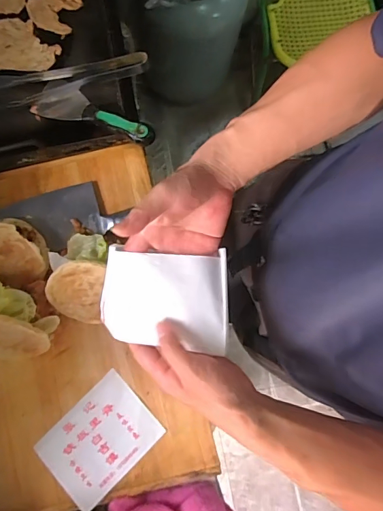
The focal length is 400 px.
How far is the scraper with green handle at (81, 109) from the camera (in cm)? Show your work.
Endpoints: (32, 104), (154, 134)
Actual size ≈ 20.1 cm
Size in the image = √((154 - 32)² + (134 - 104)²) = 126 px
Distance = focal length · actual size / size in the image = 400 · 20.1 / 126 = 63.8 cm
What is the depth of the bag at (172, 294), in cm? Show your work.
Endpoints: (100, 302), (228, 302)
Actual size ≈ 13.5 cm
Size in the image = 228 - 100 = 128 px
Distance = focal length · actual size / size in the image = 400 · 13.5 / 128 = 42.2 cm
